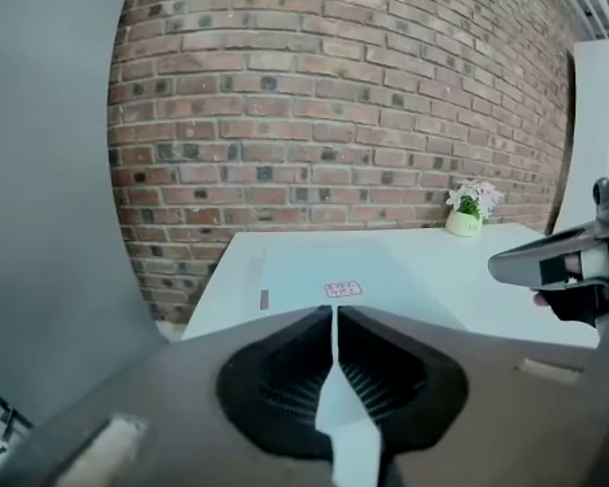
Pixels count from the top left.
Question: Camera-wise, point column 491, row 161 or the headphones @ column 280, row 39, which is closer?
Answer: Not in view.

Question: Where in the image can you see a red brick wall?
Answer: column 341, row 73

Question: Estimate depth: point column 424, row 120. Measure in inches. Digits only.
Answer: 18.4

